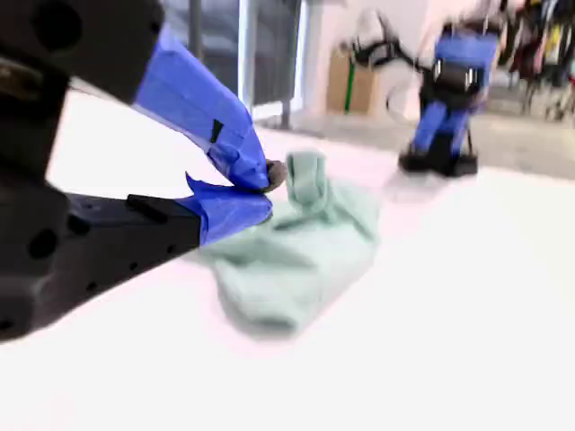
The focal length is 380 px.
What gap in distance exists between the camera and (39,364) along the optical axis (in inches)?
6.68

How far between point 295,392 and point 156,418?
53mm

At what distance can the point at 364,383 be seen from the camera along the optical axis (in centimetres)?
16.3

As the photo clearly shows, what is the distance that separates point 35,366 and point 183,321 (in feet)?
0.198

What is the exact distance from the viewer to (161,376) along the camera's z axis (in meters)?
0.164

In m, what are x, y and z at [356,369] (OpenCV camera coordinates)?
(0.021, 0.077, 0.169)

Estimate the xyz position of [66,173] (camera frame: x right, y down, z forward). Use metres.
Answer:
(-0.220, -0.034, 0.359)

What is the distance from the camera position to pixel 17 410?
150 mm

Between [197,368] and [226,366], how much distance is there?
0.012 meters

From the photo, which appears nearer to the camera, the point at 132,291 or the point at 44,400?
the point at 44,400

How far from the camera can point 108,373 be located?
0.166 m

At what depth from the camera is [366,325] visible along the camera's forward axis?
19.2 cm

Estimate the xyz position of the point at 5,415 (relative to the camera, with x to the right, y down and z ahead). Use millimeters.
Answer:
(-113, 85, 148)

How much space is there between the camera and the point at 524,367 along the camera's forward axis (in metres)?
0.172

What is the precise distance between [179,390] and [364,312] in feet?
0.309

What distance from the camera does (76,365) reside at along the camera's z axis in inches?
6.65

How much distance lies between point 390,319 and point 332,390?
52 millimetres

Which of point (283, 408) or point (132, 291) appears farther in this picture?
point (132, 291)

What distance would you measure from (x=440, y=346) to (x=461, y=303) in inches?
1.56

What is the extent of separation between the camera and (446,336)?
7.38 inches
